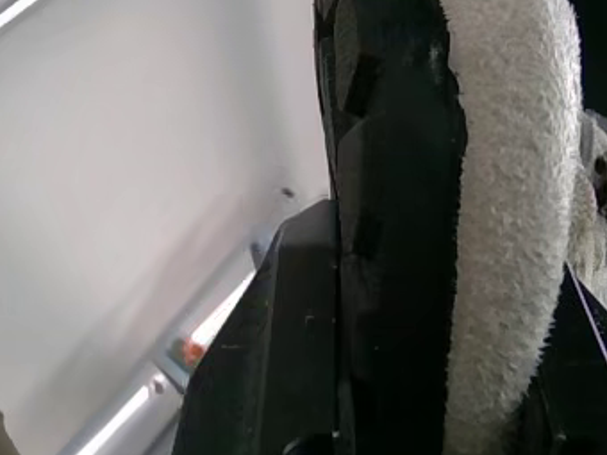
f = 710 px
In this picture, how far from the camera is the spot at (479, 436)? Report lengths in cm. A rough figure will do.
About 7 centimeters.

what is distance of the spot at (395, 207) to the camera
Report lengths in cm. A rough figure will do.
About 7 centimeters.

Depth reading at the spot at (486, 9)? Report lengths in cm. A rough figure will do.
About 7 centimeters.

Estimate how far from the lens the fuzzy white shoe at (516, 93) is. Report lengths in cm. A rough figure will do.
About 6 centimeters.

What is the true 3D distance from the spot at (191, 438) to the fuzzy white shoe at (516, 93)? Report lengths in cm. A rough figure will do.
About 4 centimeters.

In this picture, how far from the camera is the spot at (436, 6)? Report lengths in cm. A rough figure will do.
About 7 centimeters.

